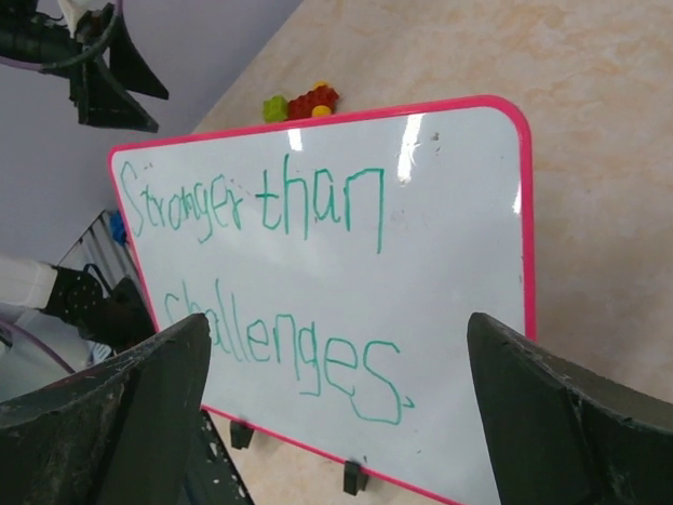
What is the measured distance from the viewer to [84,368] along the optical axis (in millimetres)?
738

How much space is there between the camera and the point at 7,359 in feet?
2.906

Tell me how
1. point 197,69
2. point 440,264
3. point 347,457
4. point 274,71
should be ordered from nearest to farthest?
1. point 440,264
2. point 347,457
3. point 274,71
4. point 197,69

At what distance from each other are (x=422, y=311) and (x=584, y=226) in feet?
0.690

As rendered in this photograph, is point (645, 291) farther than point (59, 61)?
No

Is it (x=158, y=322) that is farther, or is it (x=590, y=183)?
(x=158, y=322)

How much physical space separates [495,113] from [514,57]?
355 mm

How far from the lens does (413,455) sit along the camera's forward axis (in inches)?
14.36

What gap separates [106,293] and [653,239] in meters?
0.773

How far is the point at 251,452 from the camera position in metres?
0.515

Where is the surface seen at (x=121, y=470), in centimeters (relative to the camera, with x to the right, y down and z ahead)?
(-4.1, 4.2, 8.9)

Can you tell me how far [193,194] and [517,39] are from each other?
0.417 m

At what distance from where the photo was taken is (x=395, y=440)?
1.217 ft

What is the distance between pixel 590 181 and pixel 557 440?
1.368ft

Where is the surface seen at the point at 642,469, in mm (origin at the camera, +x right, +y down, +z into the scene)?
(40, 29, 59)

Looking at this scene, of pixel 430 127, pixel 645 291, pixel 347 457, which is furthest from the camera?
pixel 347 457

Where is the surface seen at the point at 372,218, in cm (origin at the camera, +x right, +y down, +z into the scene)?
(2.4, -2.2, 31.3)

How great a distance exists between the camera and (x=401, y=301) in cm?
32.1

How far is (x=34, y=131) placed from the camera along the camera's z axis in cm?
77.2

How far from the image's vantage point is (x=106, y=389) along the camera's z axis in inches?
3.30

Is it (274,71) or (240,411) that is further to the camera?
(274,71)

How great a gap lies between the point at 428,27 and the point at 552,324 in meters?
0.445

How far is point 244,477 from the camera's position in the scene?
0.506 meters
